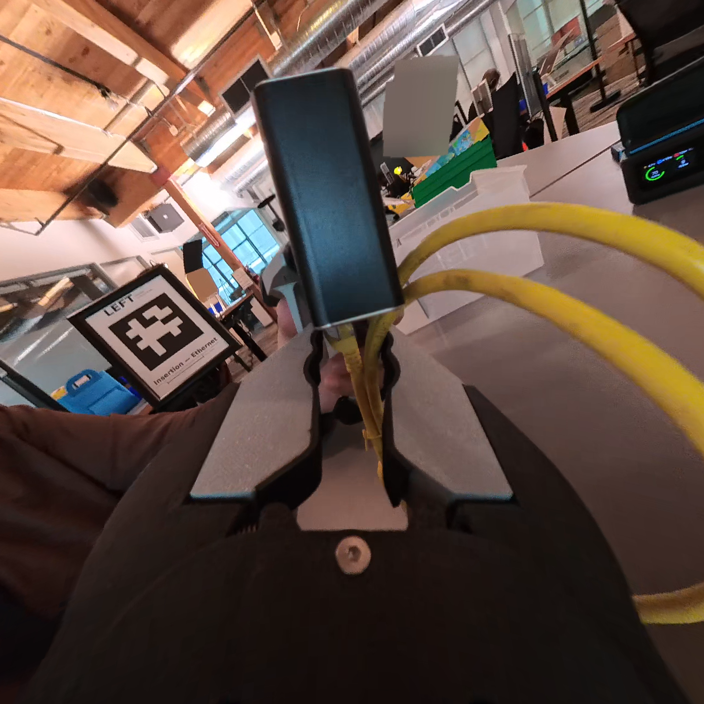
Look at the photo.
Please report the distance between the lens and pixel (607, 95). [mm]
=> Roughly 4191 millimeters.
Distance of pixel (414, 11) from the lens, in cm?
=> Roughly 466.8 centimeters.
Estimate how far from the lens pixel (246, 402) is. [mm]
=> Roughly 86 millimeters.
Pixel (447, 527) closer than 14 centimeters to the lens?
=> Yes.
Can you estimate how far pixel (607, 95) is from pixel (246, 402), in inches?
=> Roughly 259.7 inches.
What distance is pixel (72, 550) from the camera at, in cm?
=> Roughly 30.0 centimeters.
